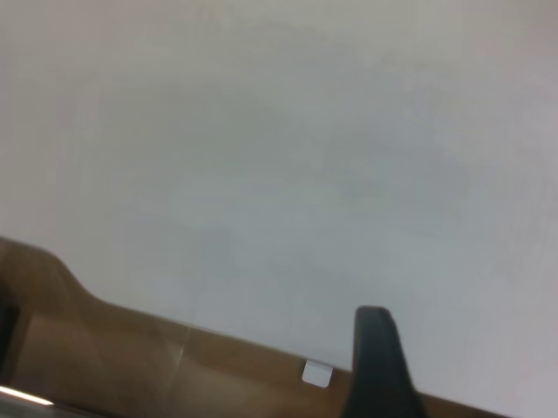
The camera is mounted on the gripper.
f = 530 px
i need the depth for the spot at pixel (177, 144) around 43.0 centimeters
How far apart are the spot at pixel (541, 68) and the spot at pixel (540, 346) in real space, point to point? around 24.1 centimeters
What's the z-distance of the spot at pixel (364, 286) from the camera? around 40.5 centimeters
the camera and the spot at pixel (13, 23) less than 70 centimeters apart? yep
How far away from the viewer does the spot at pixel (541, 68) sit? around 47.0 centimeters
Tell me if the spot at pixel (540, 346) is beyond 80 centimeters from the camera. nope
